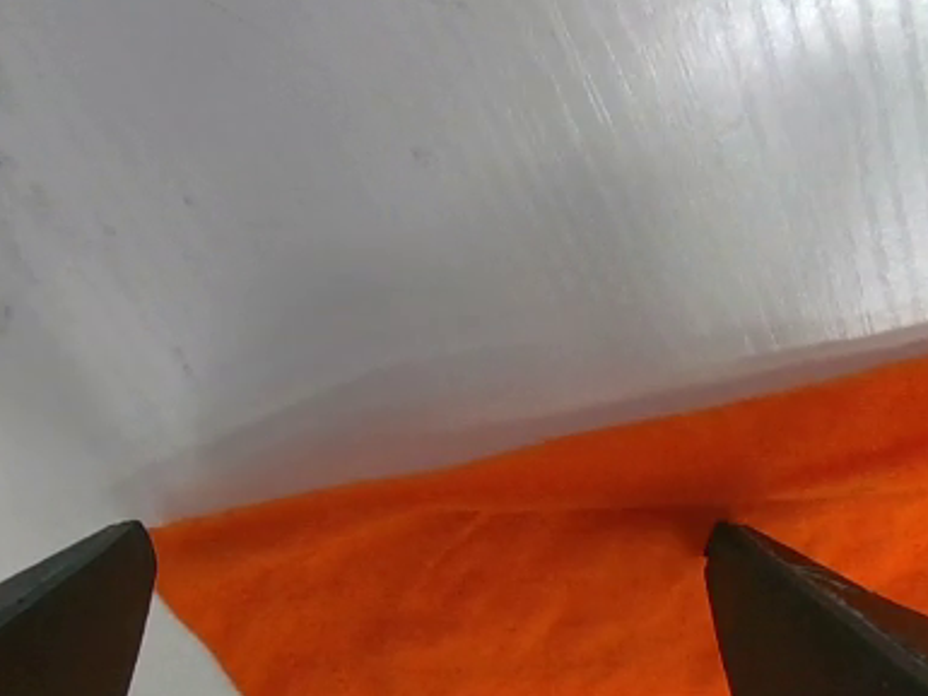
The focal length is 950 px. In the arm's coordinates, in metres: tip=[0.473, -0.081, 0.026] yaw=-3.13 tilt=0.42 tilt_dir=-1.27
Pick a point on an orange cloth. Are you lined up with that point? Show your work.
Orange cloth: at (468, 649)
Spot straight below the gripper: (432, 511)
Offset right in the image ≈ 0.006 m
Offset up in the image ≈ -0.029 m
Image right, in the arm's axes = (cos(yaw), sin(yaw)) = (cos(-3.13), sin(-3.13)) = (-1.000, -0.012)
Image up, in the arm's axes = (-sin(yaw), cos(yaw)) = (0.012, -1.000)
Move = offset right × image right + offset up × image up = 0.006 × (-1.000, -0.012) + (-0.029) × (0.012, -1.000) = (-0.006, 0.029) m
Goal = tip + move = (0.473, -0.081) + (-0.006, 0.029) = (0.467, -0.052) m
Length of the move = √((-0.006)² + 0.029²) = 0.030 m
Lined up (within 0.02 m)? 0.030 ≥ 0.02, so no
